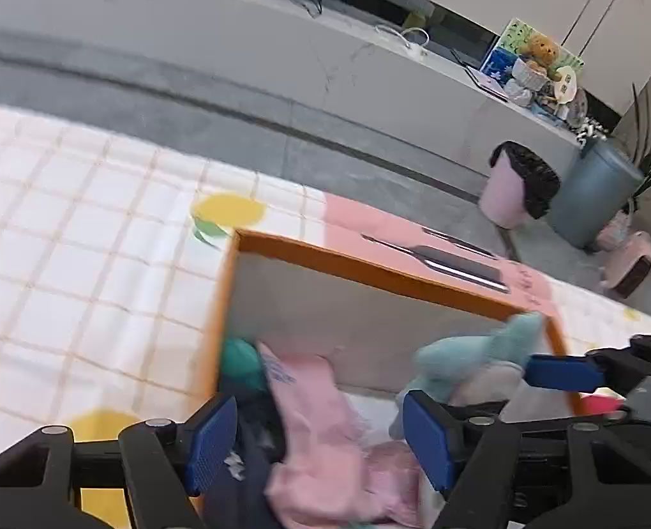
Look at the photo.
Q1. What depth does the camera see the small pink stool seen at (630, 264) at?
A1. Depth: 145 cm.

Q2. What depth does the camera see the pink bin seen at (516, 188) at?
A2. Depth: 139 cm.

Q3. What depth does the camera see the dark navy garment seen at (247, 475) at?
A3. Depth: 21 cm.

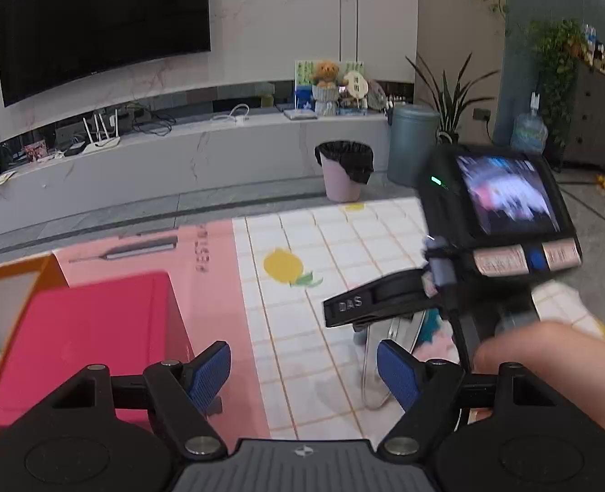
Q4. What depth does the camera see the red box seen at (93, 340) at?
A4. Depth: 16 cm.

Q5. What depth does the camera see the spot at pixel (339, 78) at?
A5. Depth: 167 cm.

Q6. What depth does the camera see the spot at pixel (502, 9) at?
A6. Depth: 159 cm.

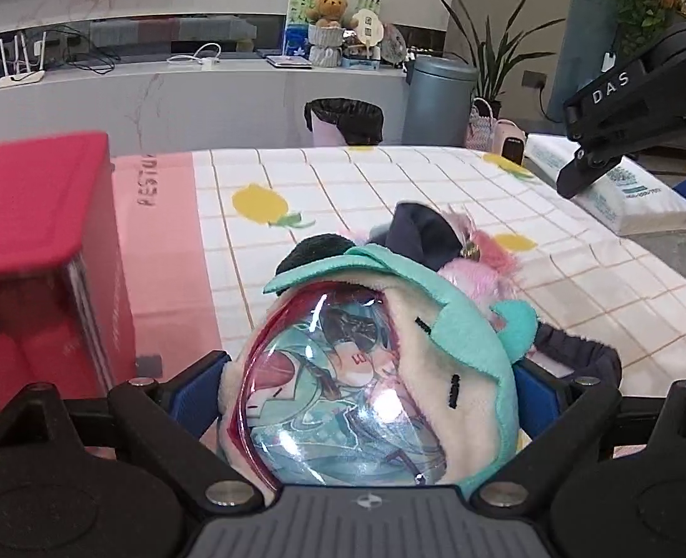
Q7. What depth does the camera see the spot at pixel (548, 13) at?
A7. Depth: 194 cm.

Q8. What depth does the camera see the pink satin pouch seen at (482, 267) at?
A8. Depth: 26 cm.

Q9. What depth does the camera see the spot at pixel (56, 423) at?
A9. Depth: 7 cm.

